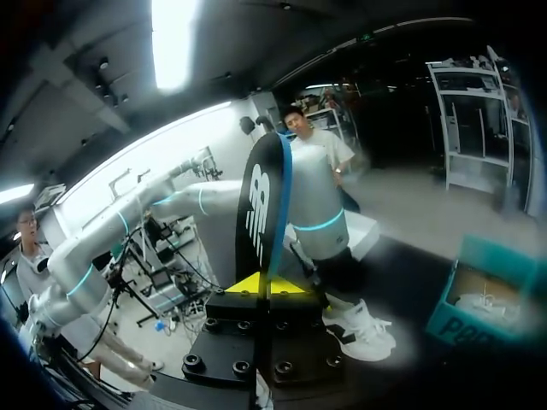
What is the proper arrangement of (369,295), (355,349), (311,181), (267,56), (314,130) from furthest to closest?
(267,56), (314,130), (369,295), (355,349), (311,181)

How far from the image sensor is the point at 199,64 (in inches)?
108.31

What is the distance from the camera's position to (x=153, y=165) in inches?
153.99

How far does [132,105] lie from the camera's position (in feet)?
9.138

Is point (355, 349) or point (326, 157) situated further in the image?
point (355, 349)

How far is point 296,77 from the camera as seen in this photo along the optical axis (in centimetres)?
387.9

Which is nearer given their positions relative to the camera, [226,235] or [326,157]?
[326,157]

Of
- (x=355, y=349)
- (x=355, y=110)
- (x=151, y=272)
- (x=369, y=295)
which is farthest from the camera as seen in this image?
(x=355, y=110)

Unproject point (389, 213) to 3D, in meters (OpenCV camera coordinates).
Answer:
(1.565, 0.088, 1.948)

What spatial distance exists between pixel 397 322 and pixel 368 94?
4604mm

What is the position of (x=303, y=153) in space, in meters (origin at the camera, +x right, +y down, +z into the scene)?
(0.053, -0.079, 0.253)

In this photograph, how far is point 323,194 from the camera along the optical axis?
258 mm

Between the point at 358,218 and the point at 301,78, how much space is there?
483.3 cm

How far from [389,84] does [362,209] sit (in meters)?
3.188

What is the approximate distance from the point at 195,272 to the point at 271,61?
15.640 ft

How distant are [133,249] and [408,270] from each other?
2.769m

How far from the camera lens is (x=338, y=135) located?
10.650 ft

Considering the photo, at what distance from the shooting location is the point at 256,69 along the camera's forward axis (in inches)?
154.67

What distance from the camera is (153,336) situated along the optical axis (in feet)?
4.396

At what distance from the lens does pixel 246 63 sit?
11.695 feet

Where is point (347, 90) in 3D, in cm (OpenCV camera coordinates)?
(152.4, -224.2, 268.1)

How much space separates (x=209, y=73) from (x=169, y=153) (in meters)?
2.311

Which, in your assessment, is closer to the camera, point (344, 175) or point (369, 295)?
point (369, 295)
